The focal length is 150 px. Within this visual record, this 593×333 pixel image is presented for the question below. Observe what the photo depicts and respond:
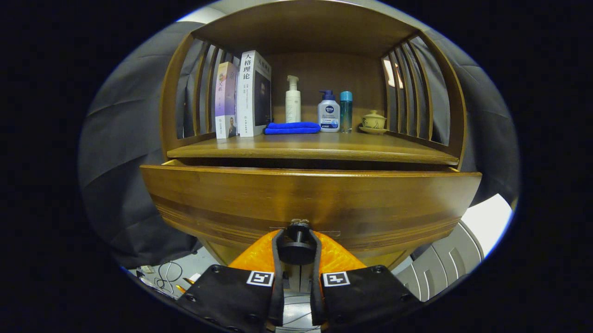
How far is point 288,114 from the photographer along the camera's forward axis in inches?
15.38

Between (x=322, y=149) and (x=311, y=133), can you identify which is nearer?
(x=322, y=149)

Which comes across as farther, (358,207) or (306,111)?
(306,111)

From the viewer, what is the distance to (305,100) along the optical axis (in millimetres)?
465

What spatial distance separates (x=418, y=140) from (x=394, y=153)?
0.654 feet

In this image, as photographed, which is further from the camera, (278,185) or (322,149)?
(322,149)

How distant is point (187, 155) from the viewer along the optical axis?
207 mm

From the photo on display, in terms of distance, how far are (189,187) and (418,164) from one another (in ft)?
1.04

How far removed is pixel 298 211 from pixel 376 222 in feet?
0.29

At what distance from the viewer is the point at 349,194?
13.5 cm

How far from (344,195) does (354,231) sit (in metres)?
0.06

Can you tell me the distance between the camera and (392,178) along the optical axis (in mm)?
126

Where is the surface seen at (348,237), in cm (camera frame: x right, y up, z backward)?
(5.5, -8.7, -15.5)

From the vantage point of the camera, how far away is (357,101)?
44.7 centimetres

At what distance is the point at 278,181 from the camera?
13.7 cm

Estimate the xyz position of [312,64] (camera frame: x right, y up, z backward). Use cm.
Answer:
(4.3, 45.1, -41.0)

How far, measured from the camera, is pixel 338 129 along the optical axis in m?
0.40
